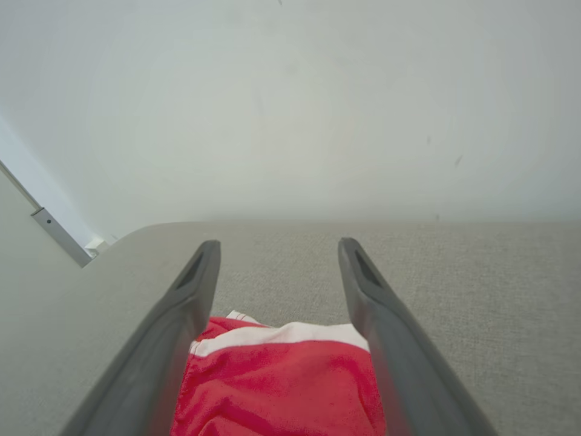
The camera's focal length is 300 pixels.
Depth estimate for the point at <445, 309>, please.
Looks like 21.3 centimeters.
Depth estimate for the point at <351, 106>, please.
Looks like 43.0 centimeters.
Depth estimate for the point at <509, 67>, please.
Looks like 33.1 centimeters.
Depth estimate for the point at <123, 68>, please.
Looks like 56.8 centimeters.
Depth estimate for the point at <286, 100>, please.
Looks like 46.7 centimeters.
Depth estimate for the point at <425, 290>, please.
Looks like 23.4 centimeters.
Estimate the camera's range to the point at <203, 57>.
Roughly 48.6 centimeters.
